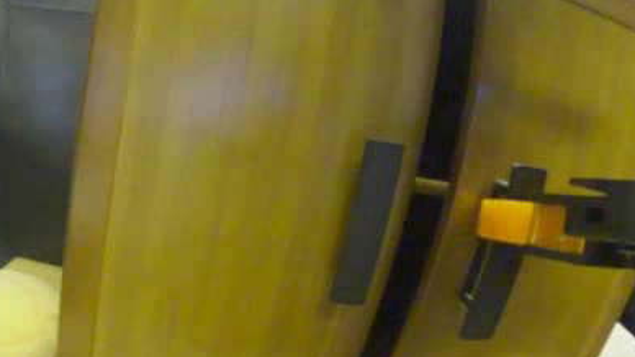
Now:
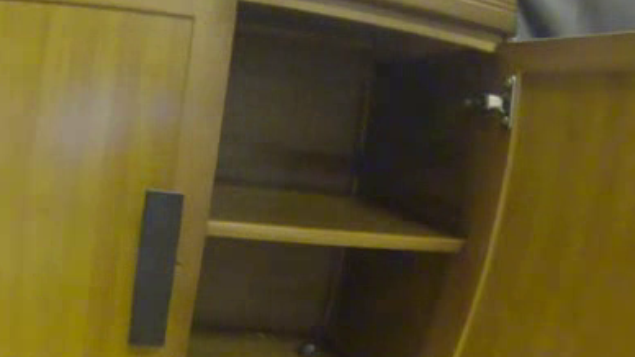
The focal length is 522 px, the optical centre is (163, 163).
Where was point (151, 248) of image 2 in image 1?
[366, 200]
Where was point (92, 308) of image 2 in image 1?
[287, 265]
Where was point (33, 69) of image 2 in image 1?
[247, 14]
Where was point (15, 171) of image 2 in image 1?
[223, 117]
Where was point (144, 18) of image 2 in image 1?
out of view
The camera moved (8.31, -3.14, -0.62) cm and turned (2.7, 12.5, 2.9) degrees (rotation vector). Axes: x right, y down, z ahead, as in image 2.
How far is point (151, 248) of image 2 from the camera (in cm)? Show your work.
Match in image 1: (366, 200)
Lens distortion: too large to triangulate
Estimated depth ≈ 45.4 cm
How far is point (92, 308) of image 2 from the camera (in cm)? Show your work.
Match in image 1: (287, 265)
Lens distortion: too large to triangulate
Estimated depth ≈ 47.0 cm
